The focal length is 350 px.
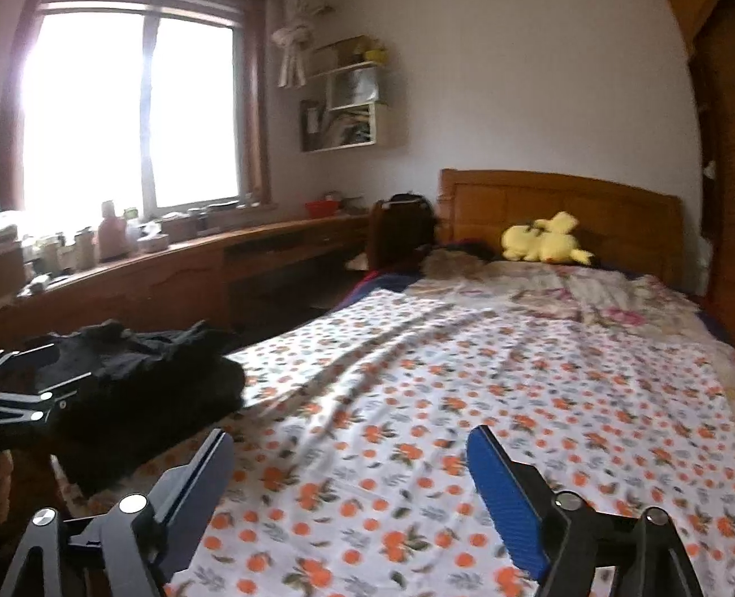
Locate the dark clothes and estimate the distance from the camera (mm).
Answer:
(143,385), 427 mm

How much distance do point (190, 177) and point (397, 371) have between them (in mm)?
1630

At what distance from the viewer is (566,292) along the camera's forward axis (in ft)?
4.28

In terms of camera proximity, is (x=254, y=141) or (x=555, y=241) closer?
(x=555, y=241)

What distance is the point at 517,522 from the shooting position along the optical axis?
7.6cm

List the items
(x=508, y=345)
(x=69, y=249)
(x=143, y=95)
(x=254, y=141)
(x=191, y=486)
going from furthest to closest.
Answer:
1. (x=254, y=141)
2. (x=143, y=95)
3. (x=69, y=249)
4. (x=508, y=345)
5. (x=191, y=486)

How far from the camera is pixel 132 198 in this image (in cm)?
137.5

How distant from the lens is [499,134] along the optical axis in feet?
5.96

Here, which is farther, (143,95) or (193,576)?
(143,95)

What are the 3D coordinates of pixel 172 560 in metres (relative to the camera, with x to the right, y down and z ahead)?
(-0.048, 0.063, 0.057)

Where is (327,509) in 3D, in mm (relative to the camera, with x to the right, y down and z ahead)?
(-49, 265, 380)

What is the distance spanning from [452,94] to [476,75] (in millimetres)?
212

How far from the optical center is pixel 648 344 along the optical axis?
79.1 cm

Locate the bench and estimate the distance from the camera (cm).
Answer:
(173, 280), 113.9 cm

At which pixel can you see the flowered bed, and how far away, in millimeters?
(550, 407), 572 millimeters

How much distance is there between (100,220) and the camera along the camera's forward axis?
1206mm

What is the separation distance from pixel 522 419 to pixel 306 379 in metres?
0.43

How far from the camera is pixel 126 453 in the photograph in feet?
1.26

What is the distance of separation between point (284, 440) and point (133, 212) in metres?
1.25

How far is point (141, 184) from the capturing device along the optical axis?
1.40 metres
